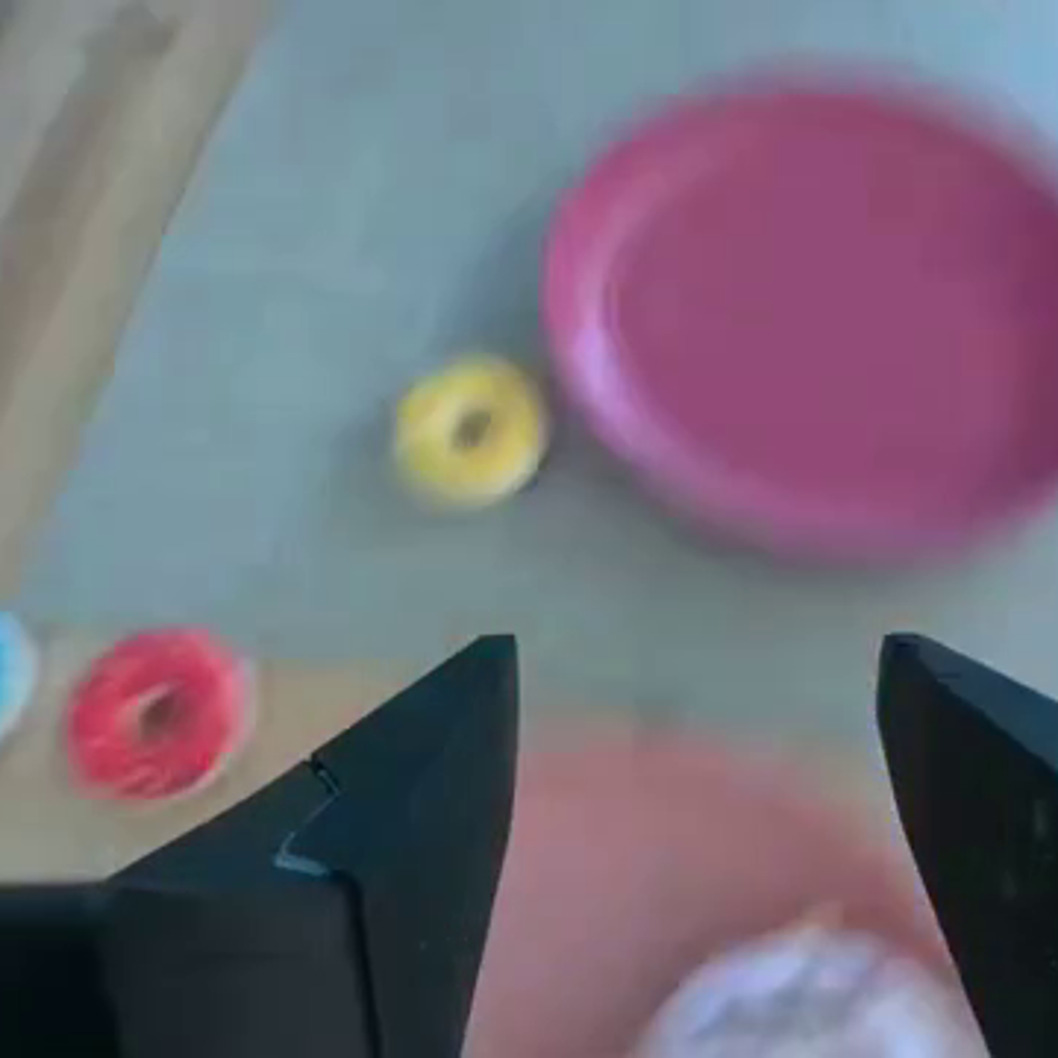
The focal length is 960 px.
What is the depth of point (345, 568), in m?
0.298
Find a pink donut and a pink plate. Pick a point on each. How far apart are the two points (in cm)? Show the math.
Pink donut: pixel (157, 721), depth ~ 26.1 cm
Pink plate: pixel (844, 327), depth ~ 33.5 cm
Offset across the image ~ 24.0 cm
Depth offset = 33.5 - 26.1 = 7.4 cm
Total distance = sqrt(offset across the image**2 + depth offset**2) = sqrt(24.0**2 + 7.4**2) = 25.1 cm
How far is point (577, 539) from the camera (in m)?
0.303
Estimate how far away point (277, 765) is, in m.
0.272
